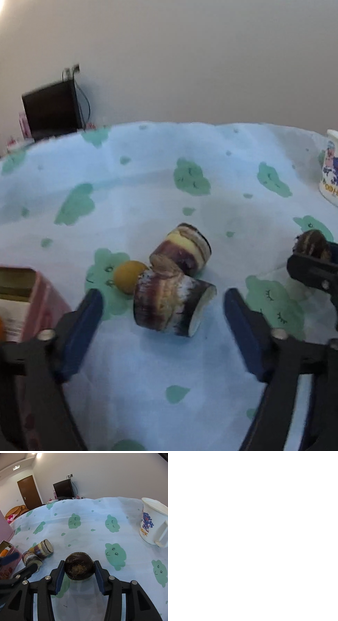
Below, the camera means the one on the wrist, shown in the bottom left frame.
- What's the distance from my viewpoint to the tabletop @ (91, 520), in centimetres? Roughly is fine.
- Its depth is about 25 cm.
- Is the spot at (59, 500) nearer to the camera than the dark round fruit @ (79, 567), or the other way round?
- The closer one is the dark round fruit @ (79, 567).
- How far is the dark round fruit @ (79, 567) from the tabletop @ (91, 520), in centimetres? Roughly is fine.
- I get 18 cm.
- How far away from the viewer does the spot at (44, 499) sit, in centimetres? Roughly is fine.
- Close to 307 cm.
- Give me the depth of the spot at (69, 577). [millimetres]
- 102 mm or so.
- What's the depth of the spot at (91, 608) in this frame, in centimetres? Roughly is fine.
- About 8 cm from the camera.
